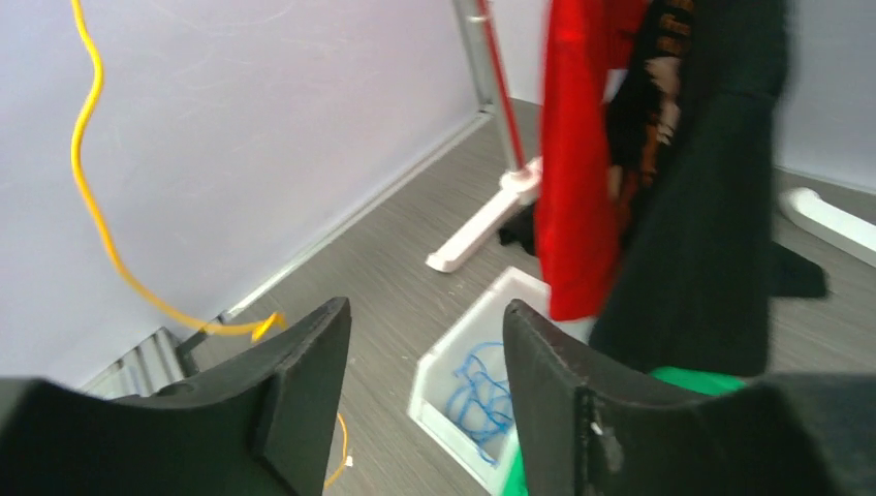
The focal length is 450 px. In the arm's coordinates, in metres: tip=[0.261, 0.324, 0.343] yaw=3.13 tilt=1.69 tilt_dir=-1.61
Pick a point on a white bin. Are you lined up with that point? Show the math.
White bin: at (475, 330)
Going straight down, the gripper lands: below the picture
Offset right in the picture ~ -0.027 m
Offset up in the picture ~ 0.178 m
Picture right, in the arm's axes = (cos(yaw), sin(yaw)) = (cos(3.13), sin(3.13)) = (-1.000, 0.012)
Picture up, in the arm's axes = (-sin(yaw), cos(yaw)) = (-0.012, -1.000)
Move = offset right * picture right + offset up * picture up = -0.027 * (-1.000, 0.012) + 0.178 * (-0.012, -1.000) = (0.025, -0.178) m
Target = tip + move = (0.261, 0.324) + (0.025, -0.178) = (0.286, 0.146) m
Length of the move = sqrt(0.025**2 + (-0.178)**2) = 0.180 m
Lined up (within 0.02 m)? 0.180 >= 0.02, so no
